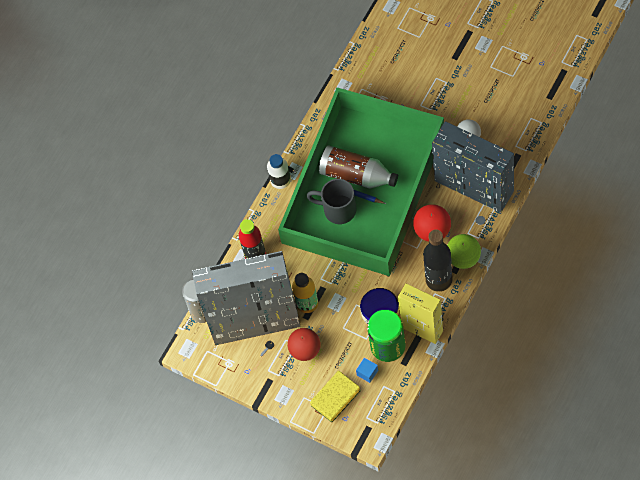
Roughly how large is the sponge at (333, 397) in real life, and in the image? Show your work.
True size ≈ 9.9 cm
Edge pixels: (320, 413), (350, 379)
Size in pixels = √((350 − 320)² + (413 − 379)²) = 45 px
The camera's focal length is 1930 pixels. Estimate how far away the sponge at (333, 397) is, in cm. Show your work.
Depth = focal length × true size ÷ size in pixels = 1930 × 9.9 ÷ 45 = 424.6 cm
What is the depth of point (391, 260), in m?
4.285
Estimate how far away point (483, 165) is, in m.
4.201
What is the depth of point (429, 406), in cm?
512.1
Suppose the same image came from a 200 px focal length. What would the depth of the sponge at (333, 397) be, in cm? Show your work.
Depth = focal length × true size ÷ size in pixels = 200 × 9.9 ÷ 45 = 44.0 cm
